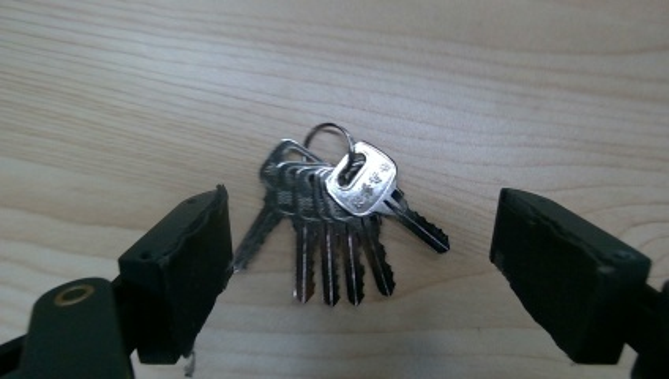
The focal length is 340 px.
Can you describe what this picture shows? A bunch of silver metal keys on a ring lies on a light wood-grain surface, between the two black fingers of a gripper.
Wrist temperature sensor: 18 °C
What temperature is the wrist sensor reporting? 18 °C
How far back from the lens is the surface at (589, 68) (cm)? Around 12.7 centimeters.
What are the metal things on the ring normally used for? Opening and closing locks
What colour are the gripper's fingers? The gripper's fingers are black.
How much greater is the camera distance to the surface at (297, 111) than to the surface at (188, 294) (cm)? Around 5.8 centimeters.
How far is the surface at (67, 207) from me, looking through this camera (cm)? Around 13.1 centimeters.
